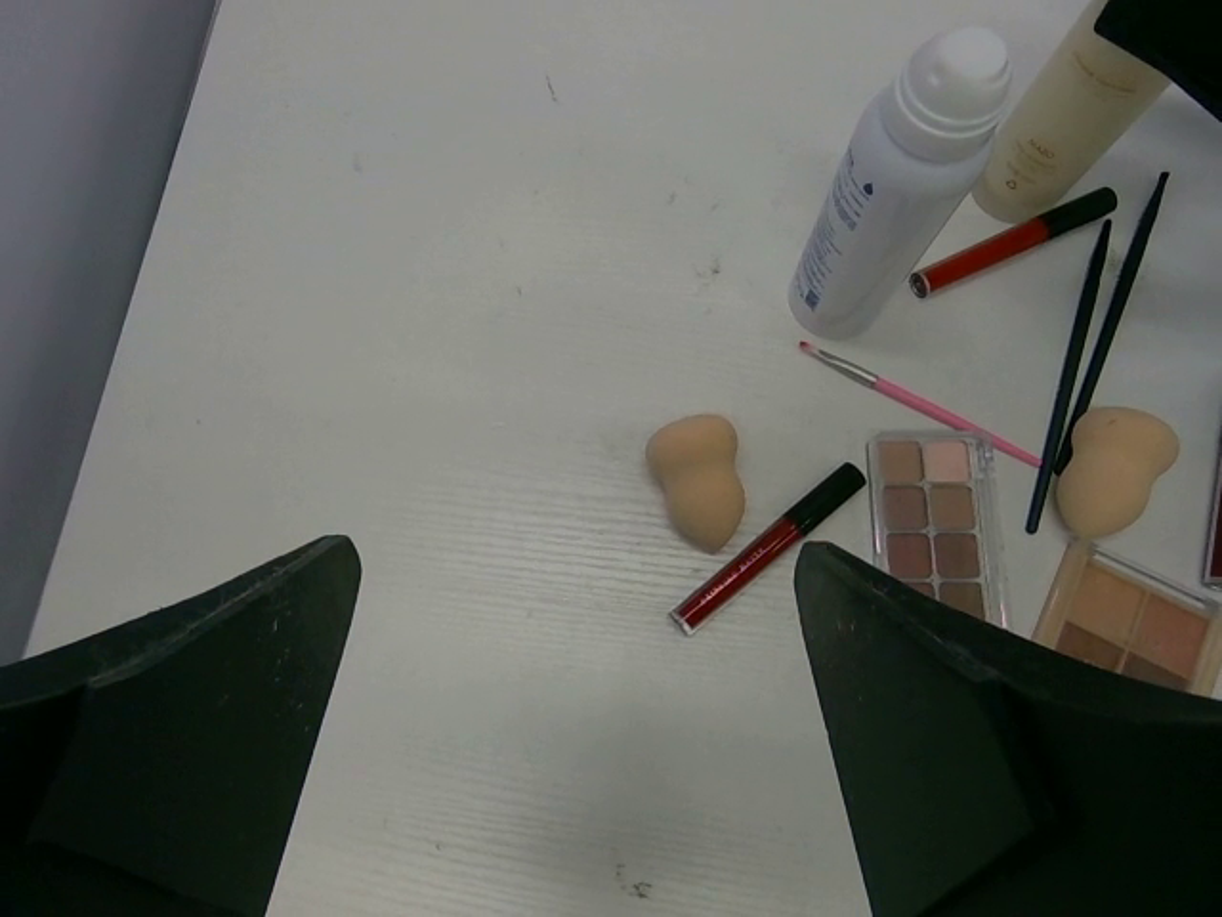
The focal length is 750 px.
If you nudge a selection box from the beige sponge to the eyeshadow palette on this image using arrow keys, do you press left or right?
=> right
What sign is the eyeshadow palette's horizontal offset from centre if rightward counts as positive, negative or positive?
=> positive
